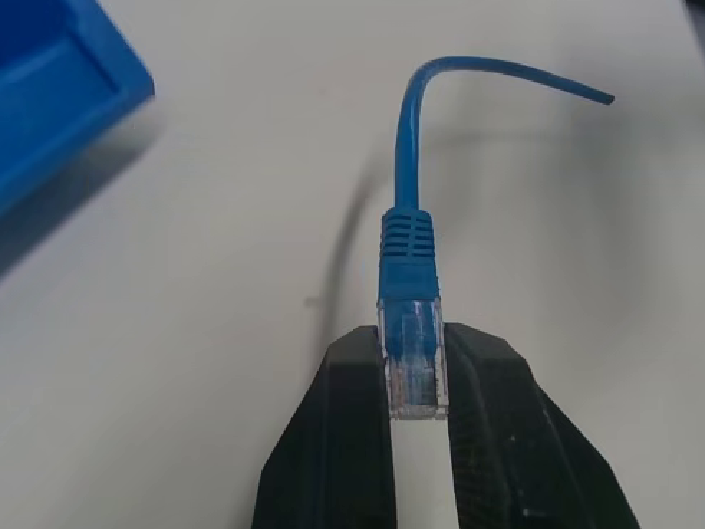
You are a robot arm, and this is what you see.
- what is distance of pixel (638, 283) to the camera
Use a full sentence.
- Pixel (638, 283) is at a depth of 0.205 m.
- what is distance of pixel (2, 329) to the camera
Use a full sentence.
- Pixel (2, 329) is at a depth of 0.153 m.
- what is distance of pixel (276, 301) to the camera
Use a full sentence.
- Pixel (276, 301) is at a depth of 0.172 m.
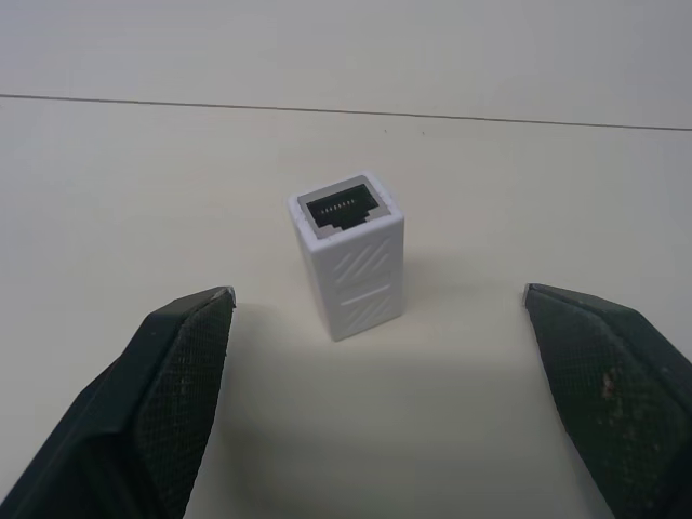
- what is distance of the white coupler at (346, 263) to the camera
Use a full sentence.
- The white coupler at (346, 263) is at a depth of 0.088 m.
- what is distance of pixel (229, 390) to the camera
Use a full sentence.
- Pixel (229, 390) is at a depth of 0.100 m.
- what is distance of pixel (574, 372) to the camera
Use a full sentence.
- Pixel (574, 372) is at a depth of 0.078 m.
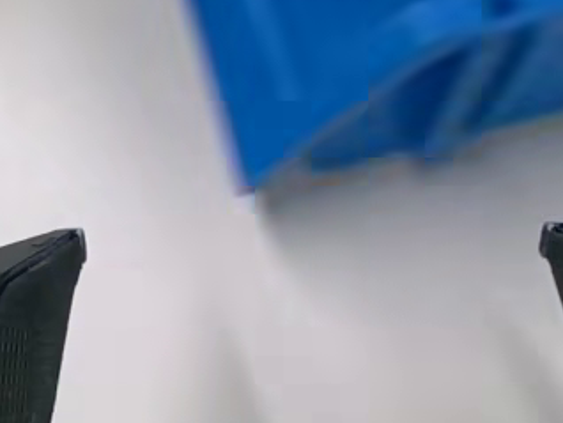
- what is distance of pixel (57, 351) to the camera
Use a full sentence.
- Pixel (57, 351) is at a depth of 0.092 m.
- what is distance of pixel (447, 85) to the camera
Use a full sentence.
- Pixel (447, 85) is at a depth of 0.163 m.
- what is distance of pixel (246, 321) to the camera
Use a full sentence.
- Pixel (246, 321) is at a depth of 0.194 m.
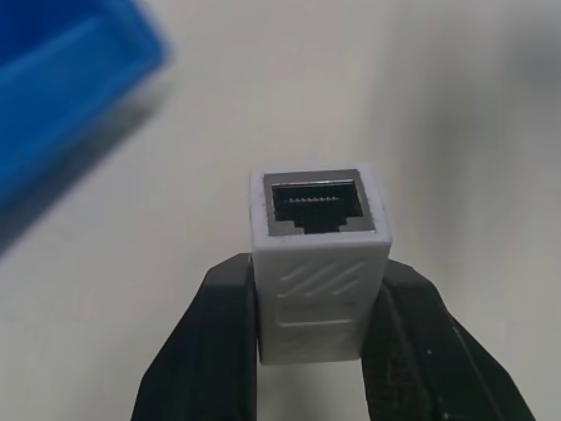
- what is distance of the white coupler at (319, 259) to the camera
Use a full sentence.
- The white coupler at (319, 259) is at a depth of 0.074 m.
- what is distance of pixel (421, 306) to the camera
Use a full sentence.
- Pixel (421, 306) is at a depth of 0.074 m.
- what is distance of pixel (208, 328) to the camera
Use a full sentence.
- Pixel (208, 328) is at a depth of 0.070 m.
